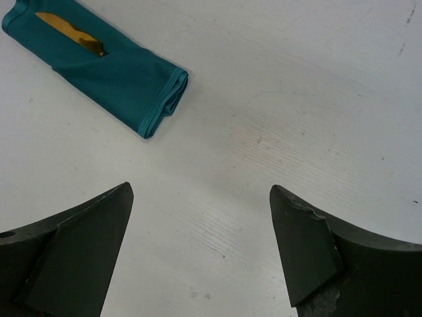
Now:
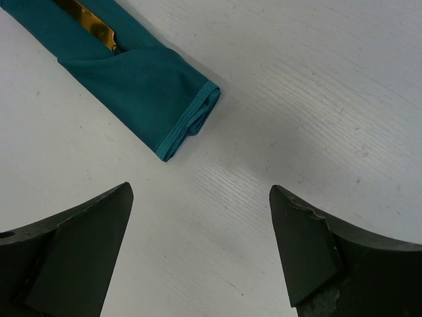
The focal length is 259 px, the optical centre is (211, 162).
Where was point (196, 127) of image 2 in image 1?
[171, 108]
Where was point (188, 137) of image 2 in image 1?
[165, 117]
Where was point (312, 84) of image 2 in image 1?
[256, 66]
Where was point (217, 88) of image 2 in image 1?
[185, 72]
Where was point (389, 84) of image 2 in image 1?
[310, 59]
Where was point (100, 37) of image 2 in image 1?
[90, 47]
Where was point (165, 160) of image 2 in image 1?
[146, 137]
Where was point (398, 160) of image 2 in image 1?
[328, 113]
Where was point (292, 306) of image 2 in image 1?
on the gripper
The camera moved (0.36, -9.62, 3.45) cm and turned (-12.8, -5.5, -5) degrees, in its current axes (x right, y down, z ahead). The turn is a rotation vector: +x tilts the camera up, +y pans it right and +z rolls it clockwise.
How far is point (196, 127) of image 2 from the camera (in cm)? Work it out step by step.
In image 1: (171, 108)
Lens distortion: small
With the camera's turn undone = (171, 108) rotated by (12.8, 5.5, 5) degrees = (202, 42)
Shift in y = 42 - 127 = -85 px
Pixels from centre = 42 - 162 = -120 px
Depth = (focal length × move down - pixels from centre × move ahead) / shift = (259 × (-9.62) - (-120) × 3.45) / (-85) = (-2491.58 - (-414)) / (-85) = -2077.58 / (-85) = 24.4 cm
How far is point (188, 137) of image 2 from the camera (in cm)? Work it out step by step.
In image 1: (165, 117)
Lens distortion: small
With the camera's turn undone = (165, 117) rotated by (12.8, 5.5, 5) degrees = (195, 52)
Shift in y = 52 - 137 = -85 px
Pixels from centre = 52 - 162 = -110 px
Depth = (focal length × move down - pixels from centre × move ahead) / shift = (259 × (-9.62) - (-110) × 3.45) / (-85) = (-2491.58 - (-379.5)) / (-85) = -2112.08 / (-85) = 24.8 cm
